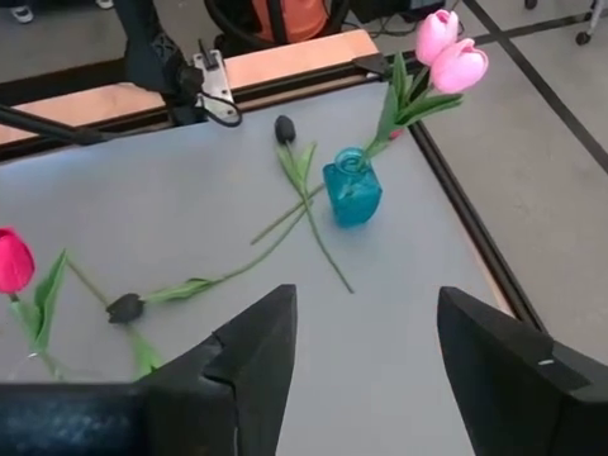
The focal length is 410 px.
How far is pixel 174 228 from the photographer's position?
2.072 feet

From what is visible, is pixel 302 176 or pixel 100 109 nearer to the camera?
pixel 302 176

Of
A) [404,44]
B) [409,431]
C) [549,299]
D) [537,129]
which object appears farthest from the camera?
[404,44]

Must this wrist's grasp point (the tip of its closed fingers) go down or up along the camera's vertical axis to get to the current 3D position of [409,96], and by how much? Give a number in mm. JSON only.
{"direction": "up", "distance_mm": 154}

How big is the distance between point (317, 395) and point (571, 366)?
0.473 metres

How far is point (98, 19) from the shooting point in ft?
7.708

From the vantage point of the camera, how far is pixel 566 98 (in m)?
1.859

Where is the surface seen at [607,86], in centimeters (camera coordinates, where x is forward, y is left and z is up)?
(187.9, -147.0, 68.5)

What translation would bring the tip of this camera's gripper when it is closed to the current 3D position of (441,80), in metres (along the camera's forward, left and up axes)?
(0.231, -0.098, 0.144)

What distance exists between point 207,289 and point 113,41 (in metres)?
2.161

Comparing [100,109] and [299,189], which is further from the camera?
[100,109]

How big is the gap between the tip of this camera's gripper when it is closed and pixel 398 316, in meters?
0.454

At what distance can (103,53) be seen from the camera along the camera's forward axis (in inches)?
86.32

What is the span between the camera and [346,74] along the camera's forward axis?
76.6 centimetres

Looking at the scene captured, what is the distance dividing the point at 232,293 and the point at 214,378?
525 millimetres

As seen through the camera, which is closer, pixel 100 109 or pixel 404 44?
pixel 100 109

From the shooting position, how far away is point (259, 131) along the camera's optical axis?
71.8 cm

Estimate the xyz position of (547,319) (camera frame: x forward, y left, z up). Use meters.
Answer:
(1.336, -0.832, -0.313)

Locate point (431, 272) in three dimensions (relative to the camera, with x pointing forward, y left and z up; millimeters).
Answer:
(565, -179, -63)

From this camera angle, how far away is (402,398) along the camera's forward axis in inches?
19.17

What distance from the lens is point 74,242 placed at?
24.90 inches

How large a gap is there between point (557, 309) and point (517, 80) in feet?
3.870

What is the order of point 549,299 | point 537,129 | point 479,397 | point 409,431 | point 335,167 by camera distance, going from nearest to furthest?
1. point 479,397
2. point 409,431
3. point 335,167
4. point 549,299
5. point 537,129

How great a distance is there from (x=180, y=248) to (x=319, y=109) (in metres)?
0.339

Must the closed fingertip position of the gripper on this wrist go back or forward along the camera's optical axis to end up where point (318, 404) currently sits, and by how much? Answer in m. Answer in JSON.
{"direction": "forward", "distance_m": 0.383}

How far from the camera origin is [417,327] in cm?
52.8

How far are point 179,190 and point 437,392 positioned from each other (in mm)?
478
